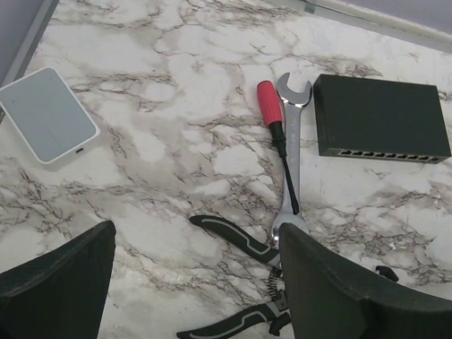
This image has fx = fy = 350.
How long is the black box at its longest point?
approx. 16.1cm
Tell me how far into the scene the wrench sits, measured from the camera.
approx. 43.3cm
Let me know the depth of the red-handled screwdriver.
approx. 41.7cm
